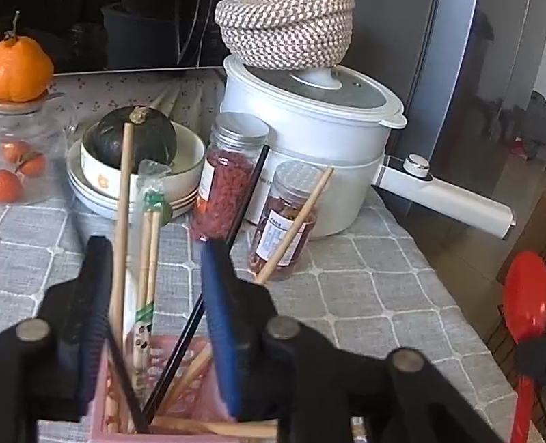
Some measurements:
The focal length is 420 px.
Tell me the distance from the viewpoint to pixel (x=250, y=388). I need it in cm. About 7.5 centimeters
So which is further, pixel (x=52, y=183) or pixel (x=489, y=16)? Pixel (x=489, y=16)
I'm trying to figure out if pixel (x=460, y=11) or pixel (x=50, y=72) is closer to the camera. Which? Pixel (x=50, y=72)
